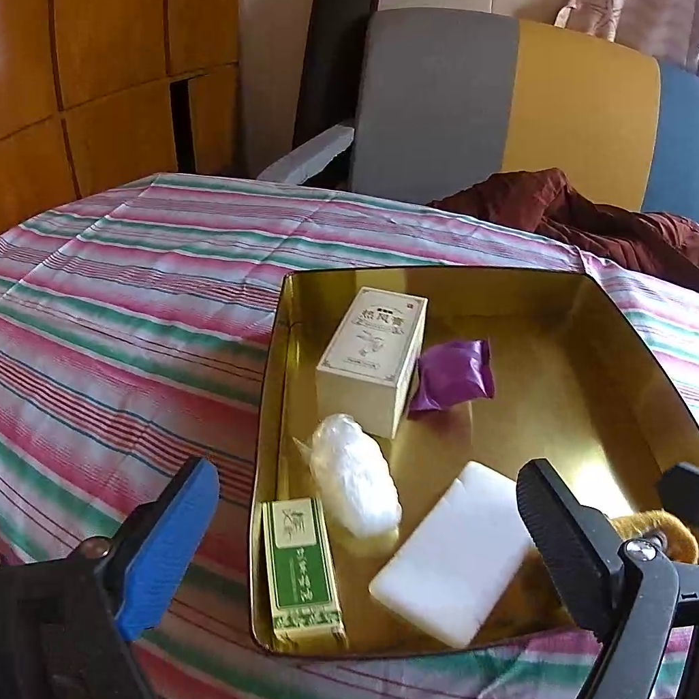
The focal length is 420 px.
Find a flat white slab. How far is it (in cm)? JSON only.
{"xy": [453, 551], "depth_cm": 19.1}
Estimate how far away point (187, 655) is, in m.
0.161
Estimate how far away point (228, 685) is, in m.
0.152
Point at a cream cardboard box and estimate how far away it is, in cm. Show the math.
Location: (371, 360)
Endpoints: (325, 346), (413, 370)
Apparent size = √((413 − 325)² + (370 − 346)²) = 91 px
True size ≈ 5.7 cm
Depth = focal length × true size / apparent size = 420 × 5.7 / 91 = 26.3 cm
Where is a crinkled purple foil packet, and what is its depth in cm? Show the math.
Location: (453, 375)
Endpoints: (440, 343), (454, 407)
Apparent size = √((454 − 440)² + (407 − 343)²) = 66 px
True size ≈ 4.7 cm
Depth = focal length × true size / apparent size = 420 × 4.7 / 66 = 29.9 cm
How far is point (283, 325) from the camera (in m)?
0.313
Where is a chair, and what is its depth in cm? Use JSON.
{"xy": [505, 105], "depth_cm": 85.2}
